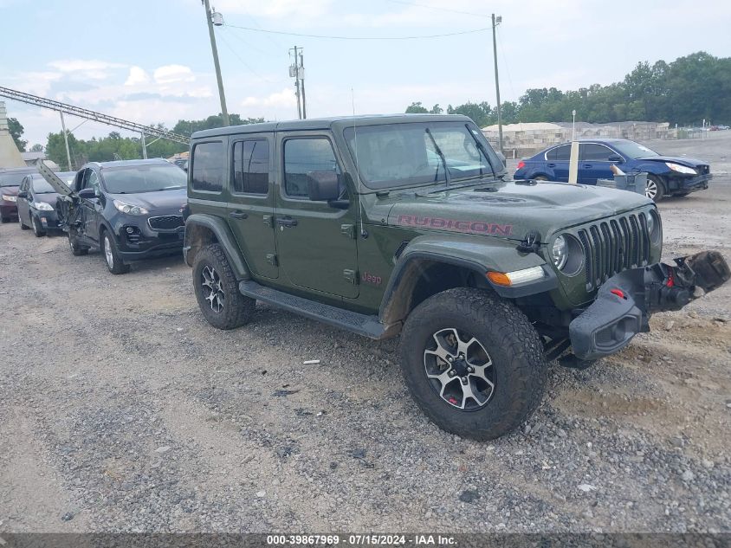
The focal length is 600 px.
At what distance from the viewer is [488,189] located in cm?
452

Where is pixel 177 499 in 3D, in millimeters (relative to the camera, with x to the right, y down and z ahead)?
(-1054, 1260, 3345)

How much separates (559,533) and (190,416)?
266 cm

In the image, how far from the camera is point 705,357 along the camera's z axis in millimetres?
4592

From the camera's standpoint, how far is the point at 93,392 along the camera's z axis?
16.0 feet

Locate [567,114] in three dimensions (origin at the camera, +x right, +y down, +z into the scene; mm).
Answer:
(26205, -20651, 77417)

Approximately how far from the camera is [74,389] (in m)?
4.97

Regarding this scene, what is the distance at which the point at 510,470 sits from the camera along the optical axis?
340 cm

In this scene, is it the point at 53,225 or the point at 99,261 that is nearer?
the point at 99,261

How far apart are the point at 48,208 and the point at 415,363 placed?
1293 cm

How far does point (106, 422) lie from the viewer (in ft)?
14.2

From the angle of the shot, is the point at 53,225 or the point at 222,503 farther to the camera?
the point at 53,225

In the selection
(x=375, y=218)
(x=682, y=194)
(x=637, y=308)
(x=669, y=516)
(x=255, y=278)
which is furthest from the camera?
(x=682, y=194)

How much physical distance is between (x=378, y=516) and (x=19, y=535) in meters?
1.88

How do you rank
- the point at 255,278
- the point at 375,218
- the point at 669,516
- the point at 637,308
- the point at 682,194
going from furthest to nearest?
the point at 682,194 > the point at 255,278 > the point at 375,218 > the point at 637,308 > the point at 669,516

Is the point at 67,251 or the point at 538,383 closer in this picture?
the point at 538,383

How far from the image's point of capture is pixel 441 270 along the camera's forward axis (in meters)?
4.03

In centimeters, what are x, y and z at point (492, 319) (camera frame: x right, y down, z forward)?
(72, 26, 341)

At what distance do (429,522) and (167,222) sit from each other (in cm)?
730

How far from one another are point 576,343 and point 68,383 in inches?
164

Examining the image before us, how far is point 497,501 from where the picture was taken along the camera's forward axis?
123 inches

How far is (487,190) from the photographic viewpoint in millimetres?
4437

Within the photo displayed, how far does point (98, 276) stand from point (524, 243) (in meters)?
8.03
